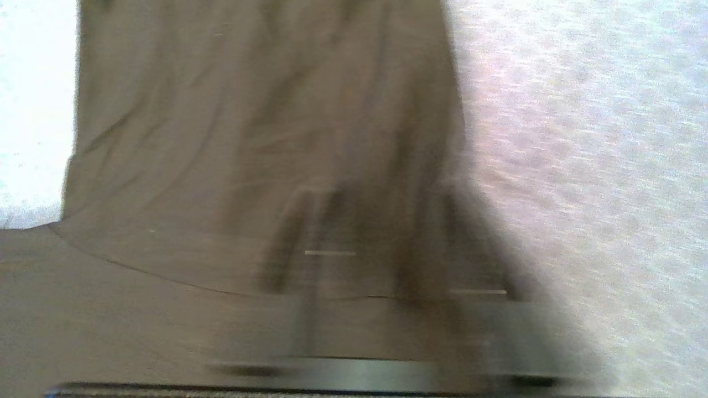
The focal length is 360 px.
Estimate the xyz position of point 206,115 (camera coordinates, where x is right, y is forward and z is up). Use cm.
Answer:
(-7.3, 17.6, 4.0)

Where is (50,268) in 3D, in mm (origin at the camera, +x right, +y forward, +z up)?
(-161, 188, -38)

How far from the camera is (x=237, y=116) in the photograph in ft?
0.566

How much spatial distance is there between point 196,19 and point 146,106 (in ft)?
0.171

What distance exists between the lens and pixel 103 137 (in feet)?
0.596

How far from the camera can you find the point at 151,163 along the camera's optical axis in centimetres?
17.9

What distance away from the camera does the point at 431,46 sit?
16.3 centimetres

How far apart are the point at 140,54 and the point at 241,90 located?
63 millimetres

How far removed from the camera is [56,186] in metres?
0.187

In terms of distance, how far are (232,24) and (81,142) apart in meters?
0.099

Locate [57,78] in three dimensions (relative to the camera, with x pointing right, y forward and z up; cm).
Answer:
(-17.1, 20.5, 6.8)

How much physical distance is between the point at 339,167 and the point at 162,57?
0.113 meters

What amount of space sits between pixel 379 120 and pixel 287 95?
0.155ft

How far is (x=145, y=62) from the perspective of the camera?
185 mm

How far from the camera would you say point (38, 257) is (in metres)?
0.187

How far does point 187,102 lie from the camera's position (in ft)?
0.589

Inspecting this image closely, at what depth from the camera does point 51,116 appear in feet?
0.662

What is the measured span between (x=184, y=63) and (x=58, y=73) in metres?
0.087
